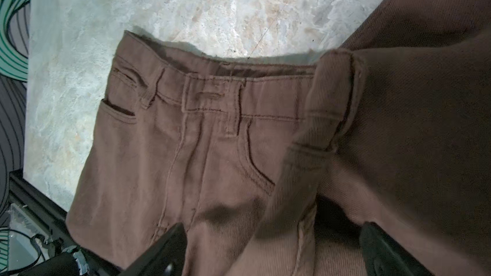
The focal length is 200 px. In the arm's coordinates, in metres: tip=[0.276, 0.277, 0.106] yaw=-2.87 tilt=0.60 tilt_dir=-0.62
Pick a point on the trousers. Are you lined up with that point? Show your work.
Trousers: at (401, 129)
Going straight down, the gripper lands at: (279, 221)
Error right in the picture ≈ 0.062 m
Error up in the picture ≈ 0.045 m
Picture right, in the arm's axes = (cos(yaw), sin(yaw)) = (cos(-2.87), sin(-2.87)) = (-0.963, -0.268)
Picture up, in the arm's axes = (-sin(yaw), cos(yaw)) = (0.268, -0.963)
Move = error right × picture right + error up × picture up = 0.062 × (-0.963, -0.268) + 0.045 × (0.268, -0.963) = (-0.048, -0.060) m
Target = tip + move = (0.276, 0.277) + (-0.048, -0.060) = (0.228, 0.217) m
Length of the move = √((-0.048)² + (-0.060)²) = 0.077 m
Lined up (within 0.02 m)? 0.077 ≥ 0.02, so no
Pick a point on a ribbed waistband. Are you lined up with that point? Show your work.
Ribbed waistband: at (202, 83)
Going straight down, the gripper lands at: (279, 221)
Error right in the picture ≈ -0.104 m
Error up in the picture ≈ 0.084 m
Picture right, in the arm's axes = (cos(yaw), sin(yaw)) = (cos(-2.87), sin(-2.87)) = (-0.963, -0.268)
Picture up, in the arm's axes = (-sin(yaw), cos(yaw)) = (0.268, -0.963)
Move = error right × picture right + error up × picture up = -0.104 × (-0.963, -0.268) + 0.084 × (0.268, -0.963) = (0.123, -0.053) m
Target = tip + move = (0.276, 0.277) + (0.123, -0.053) = (0.399, 0.224) m
Length of the move = √(0.123² + (-0.053)²) = 0.134 m
Lined up (within 0.02 m)? 0.134 ≥ 0.02, so no
